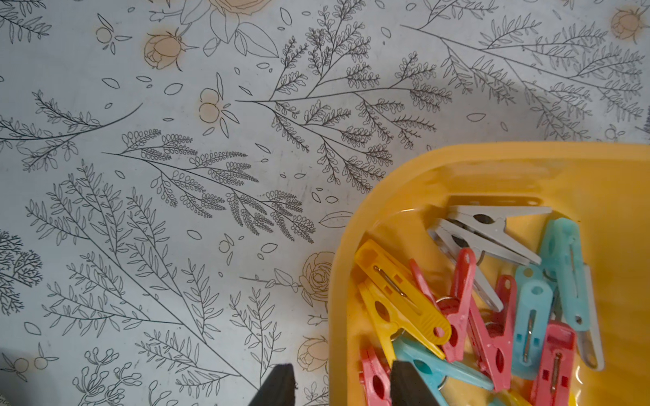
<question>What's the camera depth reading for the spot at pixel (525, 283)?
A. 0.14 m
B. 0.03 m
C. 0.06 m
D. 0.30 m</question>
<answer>A. 0.14 m</answer>
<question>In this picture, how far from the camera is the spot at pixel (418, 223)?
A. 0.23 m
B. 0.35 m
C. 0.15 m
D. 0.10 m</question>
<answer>C. 0.15 m</answer>
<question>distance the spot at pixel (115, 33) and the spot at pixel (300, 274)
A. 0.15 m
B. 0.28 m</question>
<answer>A. 0.15 m</answer>
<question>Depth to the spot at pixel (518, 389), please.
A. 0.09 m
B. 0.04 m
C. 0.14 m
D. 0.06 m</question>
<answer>C. 0.14 m</answer>
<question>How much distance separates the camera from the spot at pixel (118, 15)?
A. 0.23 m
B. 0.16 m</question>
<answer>B. 0.16 m</answer>
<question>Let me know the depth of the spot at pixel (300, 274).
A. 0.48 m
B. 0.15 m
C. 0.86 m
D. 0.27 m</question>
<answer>B. 0.15 m</answer>
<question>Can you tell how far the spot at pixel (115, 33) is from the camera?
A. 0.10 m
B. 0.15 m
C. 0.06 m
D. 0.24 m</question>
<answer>B. 0.15 m</answer>
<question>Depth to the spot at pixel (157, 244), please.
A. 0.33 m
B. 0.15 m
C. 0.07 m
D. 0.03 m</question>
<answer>B. 0.15 m</answer>
